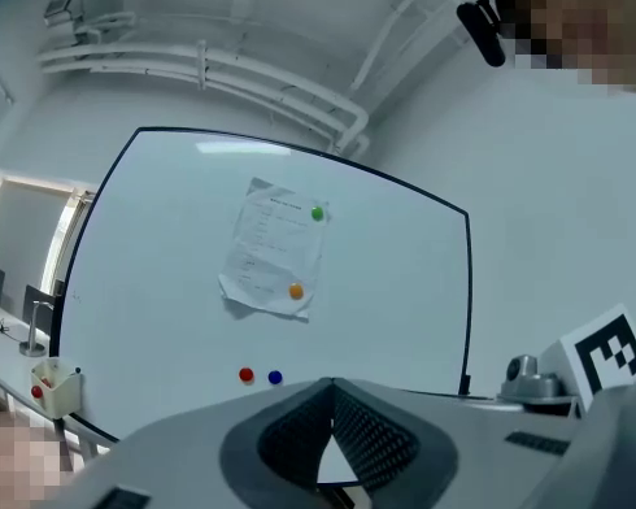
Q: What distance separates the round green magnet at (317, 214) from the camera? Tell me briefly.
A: The round green magnet at (317, 214) lies at roughly 0.487m from the camera.
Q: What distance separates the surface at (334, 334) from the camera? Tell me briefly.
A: The surface at (334, 334) lies at roughly 0.413m from the camera.
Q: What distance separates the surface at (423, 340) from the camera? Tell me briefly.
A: The surface at (423, 340) lies at roughly 0.448m from the camera.
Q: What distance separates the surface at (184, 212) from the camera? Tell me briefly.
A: The surface at (184, 212) lies at roughly 0.427m from the camera.
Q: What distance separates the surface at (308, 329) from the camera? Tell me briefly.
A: The surface at (308, 329) lies at roughly 0.406m from the camera.
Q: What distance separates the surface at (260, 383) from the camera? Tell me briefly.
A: The surface at (260, 383) lies at roughly 0.350m from the camera.
